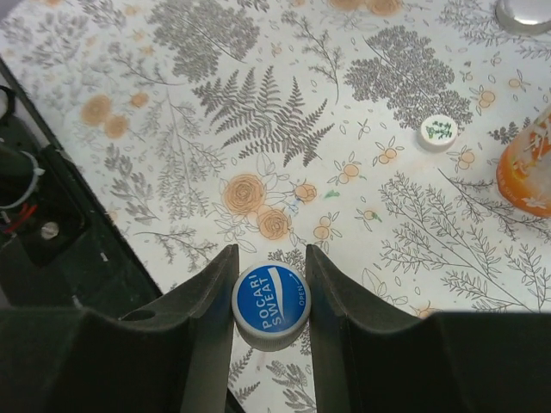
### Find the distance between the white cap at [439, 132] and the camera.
27.6 centimeters

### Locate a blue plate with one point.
Not in view

